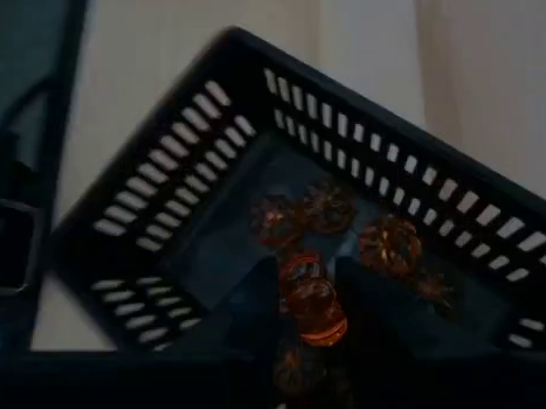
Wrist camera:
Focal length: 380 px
measured depth of the spot at pixel 184,109: 0.146 m.
sensor-to-spot at pixel 471,118 distance: 0.159 m.
the spot at pixel 465,290 depth from viewpoint: 0.137 m.
the spot at pixel 225,286 depth: 0.161 m.
more remote of the spot at pixel 417,277 and the spot at pixel 403,115: The spot at pixel 403,115.
measured depth of the spot at pixel 309,182: 0.163 m.
distance from the spot at pixel 471,118 to the spot at pixel 403,115: 0.027 m.
